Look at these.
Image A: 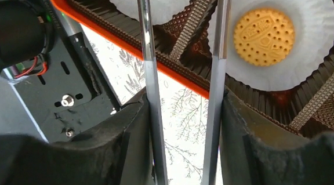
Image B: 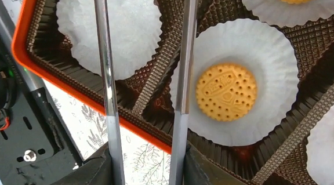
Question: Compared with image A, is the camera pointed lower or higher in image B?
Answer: Higher.

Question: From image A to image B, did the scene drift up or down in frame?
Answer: Down.

